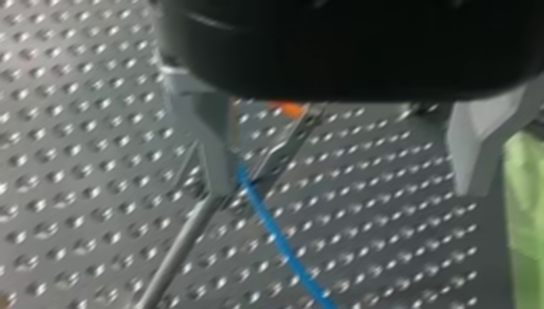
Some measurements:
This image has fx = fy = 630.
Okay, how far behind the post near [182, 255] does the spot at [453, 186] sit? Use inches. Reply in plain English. 7.6 inches more distance.
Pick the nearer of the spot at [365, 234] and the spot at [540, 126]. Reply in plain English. The spot at [365, 234] sits closer.
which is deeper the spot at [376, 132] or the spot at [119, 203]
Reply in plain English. The spot at [376, 132] is deeper.
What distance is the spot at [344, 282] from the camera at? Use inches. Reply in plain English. 14.7 inches, roughly.
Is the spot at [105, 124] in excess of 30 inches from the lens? No.
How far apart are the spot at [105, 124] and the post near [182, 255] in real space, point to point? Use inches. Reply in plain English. ~5.3 inches
